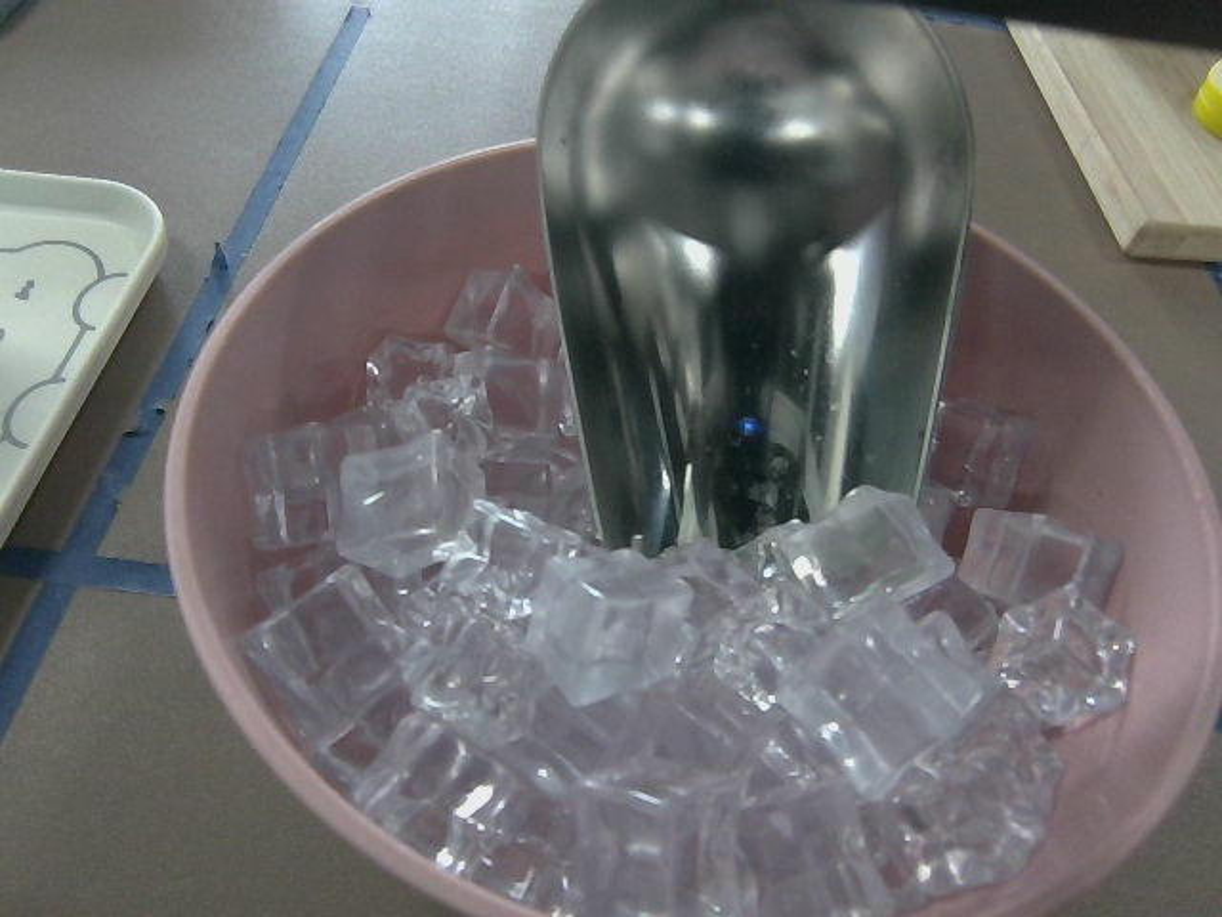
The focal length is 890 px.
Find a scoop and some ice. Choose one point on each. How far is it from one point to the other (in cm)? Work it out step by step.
Scoop: pixel (736, 352), depth ≈ 19.6 cm
Ice: pixel (1020, 554), depth ≈ 20.5 cm
Gap in the image plane ≈ 8.1 cm
Depth gap = 20.5 - 19.6 = 0.9 cm
Distance = √(gap in the image plane² + depth gap²) = √(8.1² + 0.9²) = 8.1 cm
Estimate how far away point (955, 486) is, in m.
0.226
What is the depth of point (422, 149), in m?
0.380
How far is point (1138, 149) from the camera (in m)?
0.397
